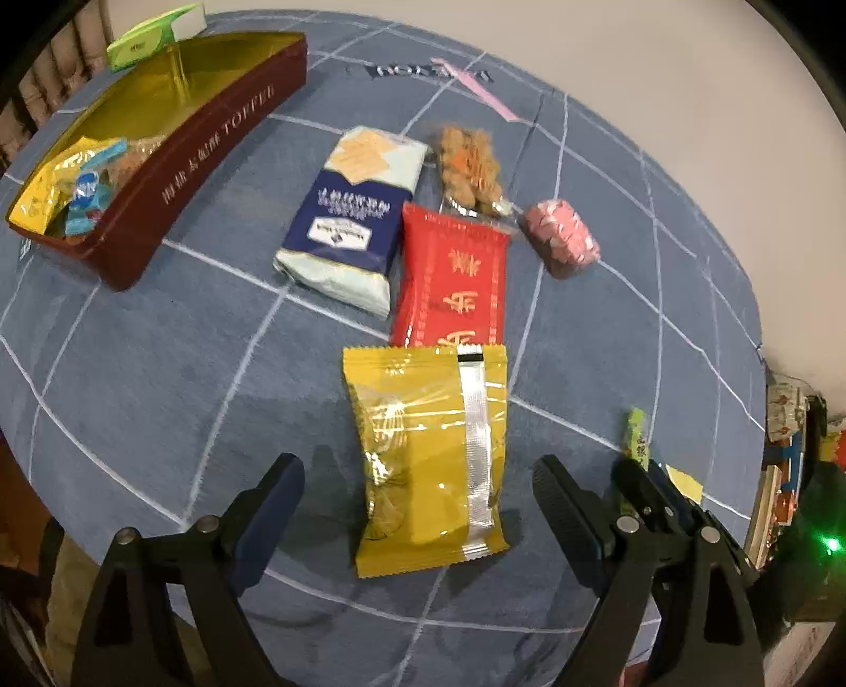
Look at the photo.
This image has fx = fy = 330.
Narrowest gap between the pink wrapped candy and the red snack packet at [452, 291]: 29 millimetres
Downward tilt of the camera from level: 68°
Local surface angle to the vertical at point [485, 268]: 83°
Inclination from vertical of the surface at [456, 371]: 84°
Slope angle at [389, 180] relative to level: 2°
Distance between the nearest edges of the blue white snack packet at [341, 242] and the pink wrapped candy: 70 millimetres
